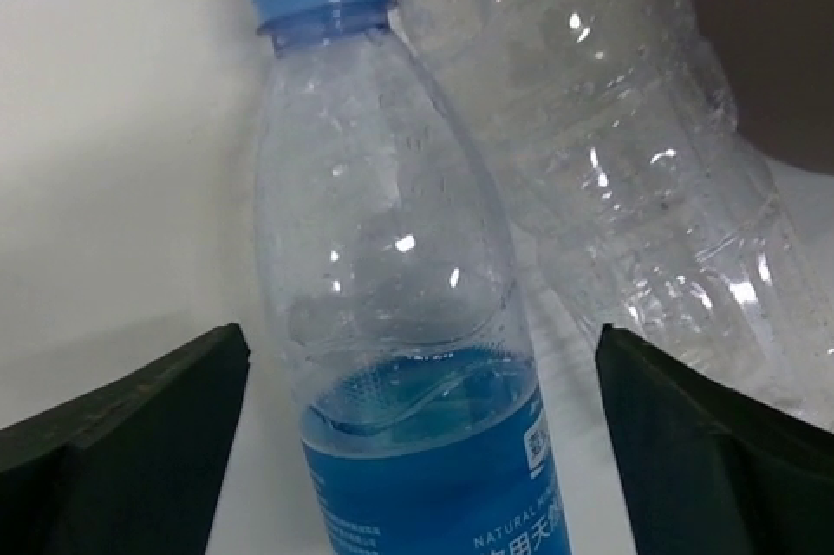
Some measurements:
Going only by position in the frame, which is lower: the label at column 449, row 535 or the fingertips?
the label at column 449, row 535
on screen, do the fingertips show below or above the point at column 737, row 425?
above
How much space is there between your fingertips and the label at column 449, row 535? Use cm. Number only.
4.5
